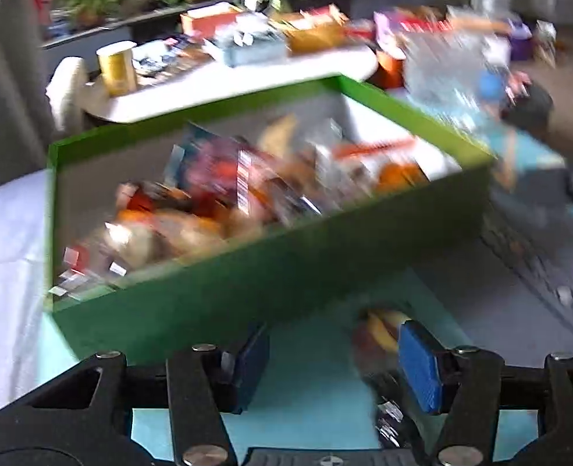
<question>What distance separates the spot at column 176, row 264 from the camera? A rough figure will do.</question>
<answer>approx. 20 centimeters</answer>
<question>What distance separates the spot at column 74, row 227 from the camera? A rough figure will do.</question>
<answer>approx. 32 centimeters</answer>
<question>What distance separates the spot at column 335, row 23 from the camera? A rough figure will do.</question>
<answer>approx. 105 centimeters</answer>
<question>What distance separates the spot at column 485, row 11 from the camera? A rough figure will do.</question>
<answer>approx. 272 centimeters</answer>
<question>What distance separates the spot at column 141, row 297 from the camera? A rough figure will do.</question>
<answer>approx. 20 centimeters</answer>
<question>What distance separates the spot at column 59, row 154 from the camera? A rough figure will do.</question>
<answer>approx. 33 centimeters</answer>
